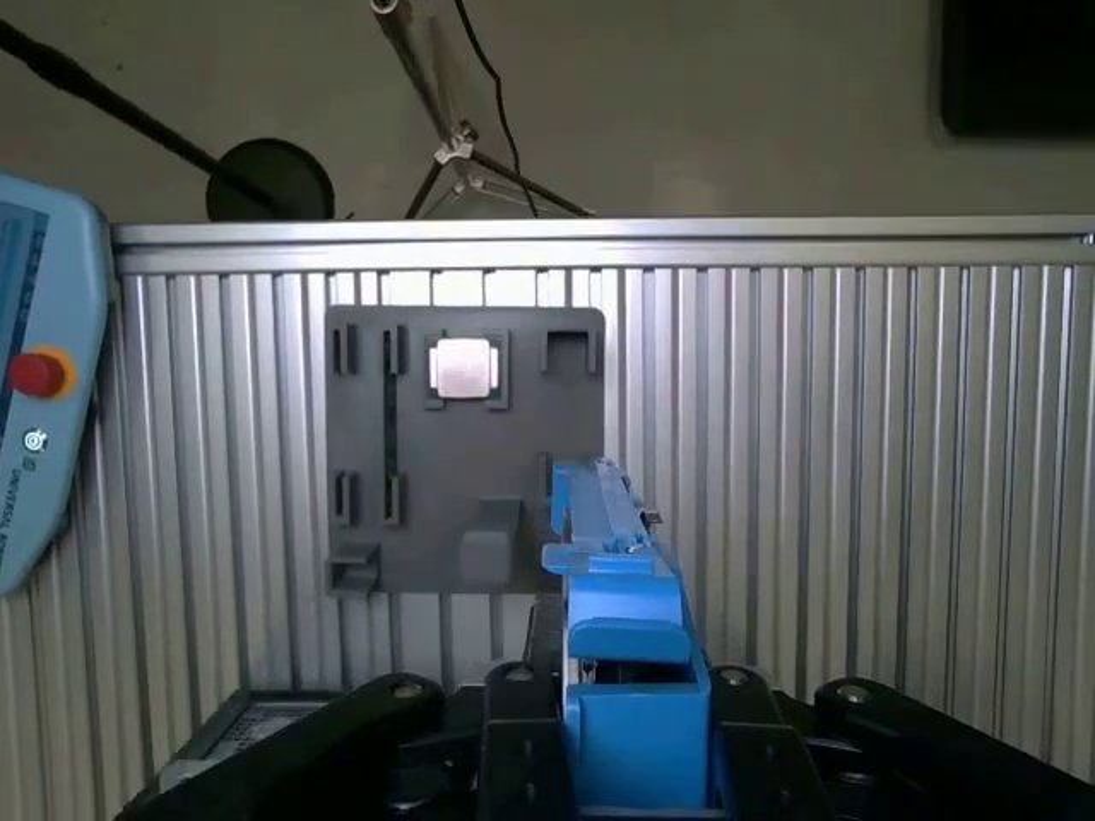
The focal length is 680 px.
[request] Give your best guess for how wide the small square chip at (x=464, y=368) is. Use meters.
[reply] 0.051 meters
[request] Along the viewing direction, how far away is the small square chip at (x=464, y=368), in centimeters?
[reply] Its depth is about 49.0 centimeters.
